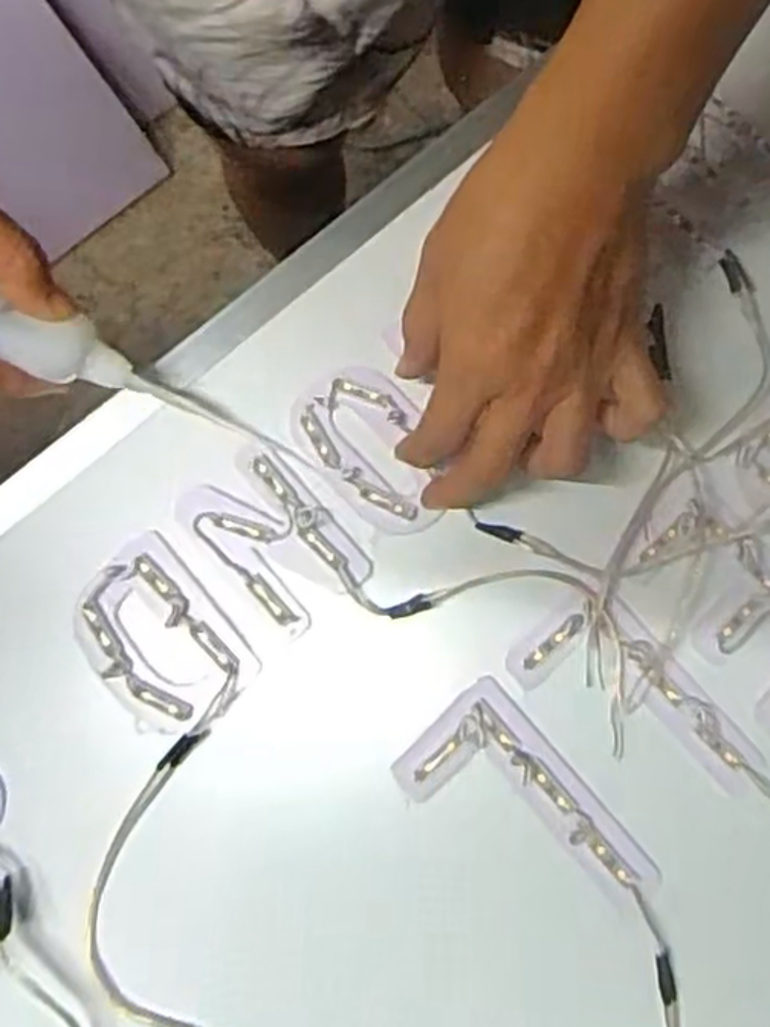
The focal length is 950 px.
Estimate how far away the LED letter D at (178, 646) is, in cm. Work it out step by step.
Edge pixels: (102, 568), (222, 717)
Physical size ~ 8.4 cm
Size in pixels = sqrt((222 - 102)**2 + (717 - 568)**2) = 191 px
Depth = focal length * physical size / size in pixels = 950 * 8.4 / 191 = 41.8 cm
